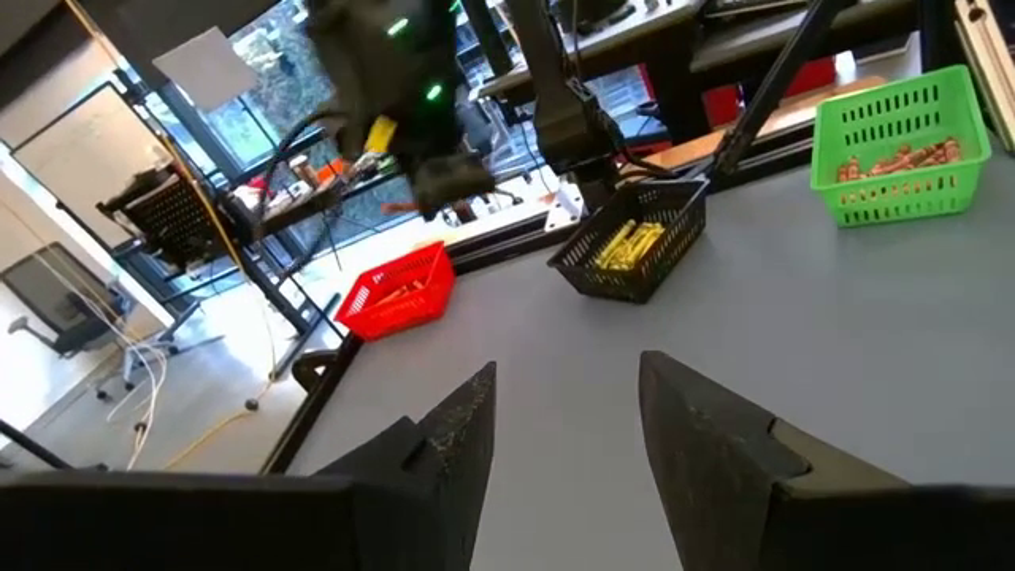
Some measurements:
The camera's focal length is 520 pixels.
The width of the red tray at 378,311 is 17 centimetres.
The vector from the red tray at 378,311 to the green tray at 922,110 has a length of 63 centimetres.
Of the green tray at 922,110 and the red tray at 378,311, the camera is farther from the red tray.
